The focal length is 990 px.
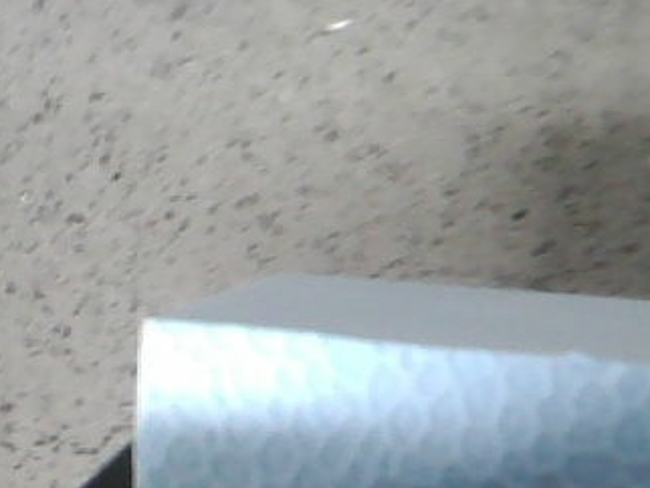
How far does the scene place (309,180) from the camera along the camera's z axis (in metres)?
0.244

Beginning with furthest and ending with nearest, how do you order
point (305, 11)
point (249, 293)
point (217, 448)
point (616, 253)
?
point (305, 11), point (616, 253), point (249, 293), point (217, 448)

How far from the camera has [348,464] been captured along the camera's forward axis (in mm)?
91

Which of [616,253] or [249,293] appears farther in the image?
[616,253]

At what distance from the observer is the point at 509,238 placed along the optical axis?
231 millimetres

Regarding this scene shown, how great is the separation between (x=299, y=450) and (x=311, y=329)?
0.011 meters

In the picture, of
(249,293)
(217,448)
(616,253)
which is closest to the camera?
(217,448)

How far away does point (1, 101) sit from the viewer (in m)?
0.265

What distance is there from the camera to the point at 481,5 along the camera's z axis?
9.29 inches

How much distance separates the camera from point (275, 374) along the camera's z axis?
0.092 meters

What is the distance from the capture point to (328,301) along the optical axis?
11.9cm

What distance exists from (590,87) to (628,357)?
0.496 feet

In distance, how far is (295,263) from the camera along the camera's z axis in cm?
24.4

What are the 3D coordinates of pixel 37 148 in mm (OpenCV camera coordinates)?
(-72, -24, 262)

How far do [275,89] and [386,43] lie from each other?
0.098 ft

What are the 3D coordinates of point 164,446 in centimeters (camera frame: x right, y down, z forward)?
(-1.5, 1.9, 9.4)

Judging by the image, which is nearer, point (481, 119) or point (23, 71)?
point (481, 119)

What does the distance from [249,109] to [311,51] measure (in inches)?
0.83

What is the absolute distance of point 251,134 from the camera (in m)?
0.248

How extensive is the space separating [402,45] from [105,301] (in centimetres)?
9.7

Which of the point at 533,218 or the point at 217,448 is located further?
the point at 533,218

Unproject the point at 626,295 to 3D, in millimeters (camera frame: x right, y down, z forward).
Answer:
(70, 12, 224)
